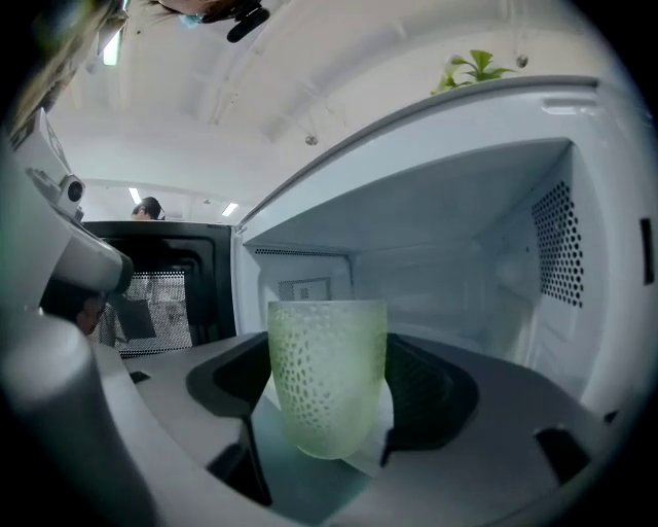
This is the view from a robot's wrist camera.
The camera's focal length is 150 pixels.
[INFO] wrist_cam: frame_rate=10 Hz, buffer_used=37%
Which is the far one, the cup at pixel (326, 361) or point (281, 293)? The more distant is point (281, 293).
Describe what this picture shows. A wide-angle view shows a gripper with black fingers around a translucent cup in front of an open, empty-looking microwave, with a white ceiling above.
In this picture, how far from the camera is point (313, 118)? I'd say 2154 millimetres.
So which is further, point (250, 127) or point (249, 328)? Point (250, 127) sits farther back.
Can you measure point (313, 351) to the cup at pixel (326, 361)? Around 7 millimetres, point to point.
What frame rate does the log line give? The log line gives a frame rate of 10 Hz.
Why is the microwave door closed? The microwave door is actually open.
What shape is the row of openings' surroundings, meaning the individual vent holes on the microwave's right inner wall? The individual vent holes look round.
